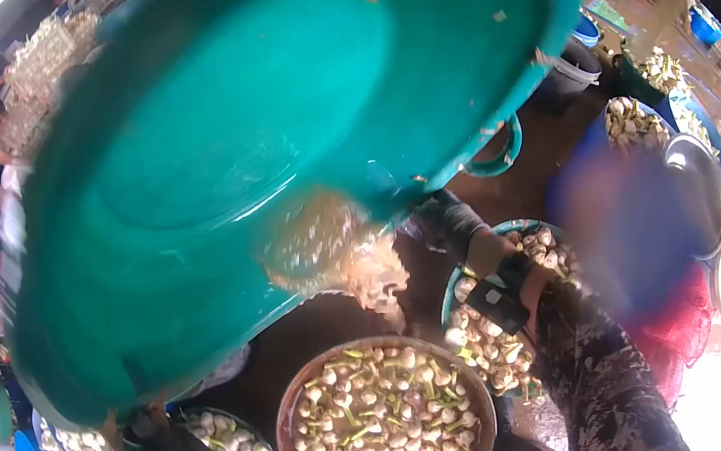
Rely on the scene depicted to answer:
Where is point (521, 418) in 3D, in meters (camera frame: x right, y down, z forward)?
(0.570, 0.656, 0.839)

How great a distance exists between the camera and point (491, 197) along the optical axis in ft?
3.72

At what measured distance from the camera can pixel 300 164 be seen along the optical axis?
472 mm

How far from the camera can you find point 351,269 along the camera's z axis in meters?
0.56

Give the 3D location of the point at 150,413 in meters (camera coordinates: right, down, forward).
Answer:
(-0.190, 0.162, 0.196)

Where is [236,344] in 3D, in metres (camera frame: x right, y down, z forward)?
(-0.188, 0.178, 0.426)

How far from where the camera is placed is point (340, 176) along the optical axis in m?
0.50

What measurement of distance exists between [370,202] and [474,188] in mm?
748

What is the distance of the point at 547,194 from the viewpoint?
3.510 ft

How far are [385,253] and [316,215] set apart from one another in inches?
5.87

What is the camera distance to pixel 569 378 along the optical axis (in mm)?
220

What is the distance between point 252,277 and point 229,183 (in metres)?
0.15

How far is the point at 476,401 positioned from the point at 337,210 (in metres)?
0.69

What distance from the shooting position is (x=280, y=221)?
496 mm

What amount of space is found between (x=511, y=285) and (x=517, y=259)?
0.03 m

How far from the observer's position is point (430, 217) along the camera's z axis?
17.57 inches

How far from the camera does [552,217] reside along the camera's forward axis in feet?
3.33

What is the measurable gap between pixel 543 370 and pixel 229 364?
0.81m
